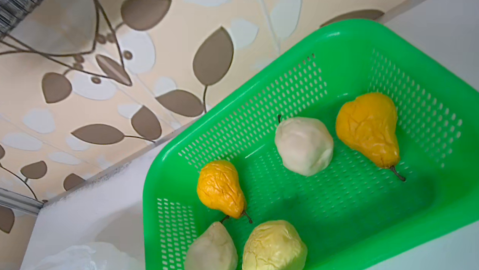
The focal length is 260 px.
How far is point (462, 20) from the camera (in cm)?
34.4
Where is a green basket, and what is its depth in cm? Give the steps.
Pixel: (362, 216)
Opposite edges: (145, 240), (474, 89)
Span in pixels = sqrt((474 - 145)**2 + (240 - 89)**2) = 362 px
True span ~ 38.0 cm
Distance = focal length * true span / span in pixels = 260 * 38.0 / 362 = 27.3 cm
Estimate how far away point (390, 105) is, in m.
0.280
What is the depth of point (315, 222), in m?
0.331
